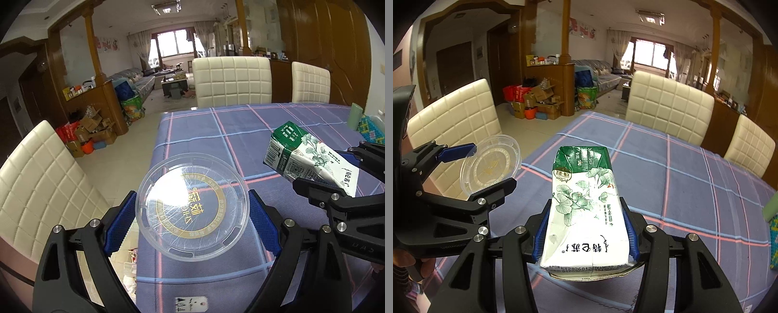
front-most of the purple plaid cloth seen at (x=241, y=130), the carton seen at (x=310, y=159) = carton
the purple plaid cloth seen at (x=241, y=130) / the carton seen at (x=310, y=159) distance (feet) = 1.1
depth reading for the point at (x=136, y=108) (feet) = 7.8
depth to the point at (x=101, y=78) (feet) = 5.2
